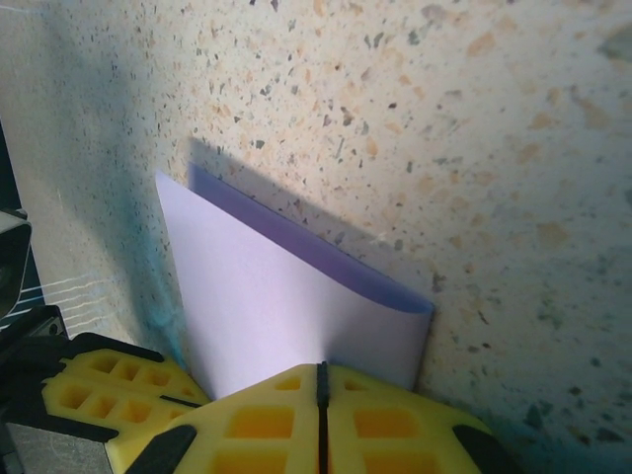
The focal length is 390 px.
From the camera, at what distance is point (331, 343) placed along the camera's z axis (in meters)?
0.09

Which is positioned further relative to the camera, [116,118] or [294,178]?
[116,118]

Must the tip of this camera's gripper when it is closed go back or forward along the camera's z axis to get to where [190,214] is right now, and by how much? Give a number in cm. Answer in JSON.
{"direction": "forward", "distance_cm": 4.2}

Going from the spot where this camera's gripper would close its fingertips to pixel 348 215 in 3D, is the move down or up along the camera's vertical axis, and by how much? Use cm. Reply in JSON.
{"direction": "up", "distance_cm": 4.0}

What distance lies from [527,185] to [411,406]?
0.04 meters

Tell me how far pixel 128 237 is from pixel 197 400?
9.3 cm

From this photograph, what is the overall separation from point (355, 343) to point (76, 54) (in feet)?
0.70

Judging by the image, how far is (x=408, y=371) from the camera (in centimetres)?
7.7

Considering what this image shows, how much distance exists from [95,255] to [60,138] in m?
0.09

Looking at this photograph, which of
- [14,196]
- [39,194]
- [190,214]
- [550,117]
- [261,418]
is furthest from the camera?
[14,196]

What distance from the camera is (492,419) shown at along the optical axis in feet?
0.22

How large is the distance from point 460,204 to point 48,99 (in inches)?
12.61

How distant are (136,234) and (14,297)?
0.181 feet

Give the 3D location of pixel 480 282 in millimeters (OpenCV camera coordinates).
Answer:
(26, 7, 62)

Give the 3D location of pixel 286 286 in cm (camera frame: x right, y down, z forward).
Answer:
(-0.8, 1.2, 10.1)

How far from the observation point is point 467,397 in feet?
0.23

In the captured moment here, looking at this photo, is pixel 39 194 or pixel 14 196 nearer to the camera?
pixel 39 194

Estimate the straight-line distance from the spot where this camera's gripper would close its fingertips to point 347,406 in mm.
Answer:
25

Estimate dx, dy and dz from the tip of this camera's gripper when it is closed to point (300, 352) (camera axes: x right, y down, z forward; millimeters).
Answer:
(-6, -5, 11)

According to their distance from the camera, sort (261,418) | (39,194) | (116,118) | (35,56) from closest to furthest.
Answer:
1. (261,418)
2. (116,118)
3. (35,56)
4. (39,194)

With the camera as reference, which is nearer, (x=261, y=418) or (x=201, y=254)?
(x=261, y=418)

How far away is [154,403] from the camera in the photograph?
150mm

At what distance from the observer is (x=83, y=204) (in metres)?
0.27

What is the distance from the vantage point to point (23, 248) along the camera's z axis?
15.0 centimetres

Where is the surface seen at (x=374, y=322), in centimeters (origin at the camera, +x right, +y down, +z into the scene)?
(1.2, 1.7, 8.0)

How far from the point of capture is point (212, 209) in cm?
12.1

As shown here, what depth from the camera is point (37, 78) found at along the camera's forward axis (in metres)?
0.29
